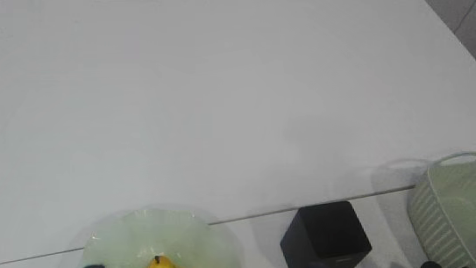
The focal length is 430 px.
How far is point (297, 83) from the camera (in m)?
0.84
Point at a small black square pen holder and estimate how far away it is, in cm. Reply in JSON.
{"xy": [324, 233], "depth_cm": 54.7}
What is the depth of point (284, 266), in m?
0.63
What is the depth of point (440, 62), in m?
0.91
